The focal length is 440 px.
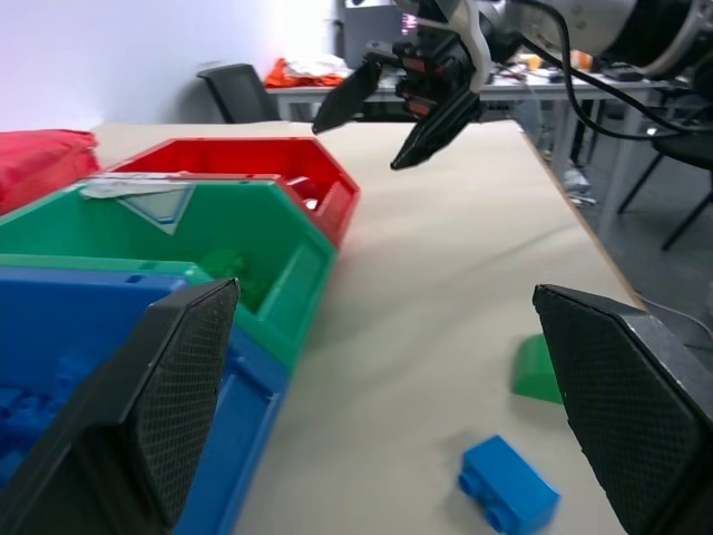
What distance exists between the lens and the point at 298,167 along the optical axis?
393mm

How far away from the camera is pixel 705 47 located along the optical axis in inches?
11.70

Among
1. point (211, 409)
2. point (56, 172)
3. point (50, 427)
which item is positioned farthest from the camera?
point (56, 172)

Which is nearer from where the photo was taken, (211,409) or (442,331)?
(211,409)

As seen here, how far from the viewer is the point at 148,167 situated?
0.356 meters

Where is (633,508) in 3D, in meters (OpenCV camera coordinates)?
(0.042, 0.037, 0.066)

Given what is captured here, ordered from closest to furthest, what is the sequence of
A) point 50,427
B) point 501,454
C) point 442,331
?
point 50,427, point 501,454, point 442,331

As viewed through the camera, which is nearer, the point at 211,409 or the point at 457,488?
the point at 211,409

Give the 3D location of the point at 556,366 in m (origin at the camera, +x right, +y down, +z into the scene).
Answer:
(0.043, 0.021, 0.093)

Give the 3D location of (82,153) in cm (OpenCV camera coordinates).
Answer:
(-31.7, -13.5, 50.5)

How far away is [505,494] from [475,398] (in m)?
0.064

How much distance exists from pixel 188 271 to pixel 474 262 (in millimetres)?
222

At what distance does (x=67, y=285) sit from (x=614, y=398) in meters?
0.191

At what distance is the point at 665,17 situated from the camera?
0.939ft

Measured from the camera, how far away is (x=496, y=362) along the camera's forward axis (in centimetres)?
24.1

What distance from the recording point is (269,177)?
0.927 feet

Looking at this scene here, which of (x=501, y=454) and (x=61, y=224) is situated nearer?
(x=501, y=454)

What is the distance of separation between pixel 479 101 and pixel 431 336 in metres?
0.165

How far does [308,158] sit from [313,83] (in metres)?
1.282

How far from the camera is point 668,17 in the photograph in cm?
28.6

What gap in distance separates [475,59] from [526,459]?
0.242m

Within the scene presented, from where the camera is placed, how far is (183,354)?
0.069m

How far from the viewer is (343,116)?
34.8 centimetres
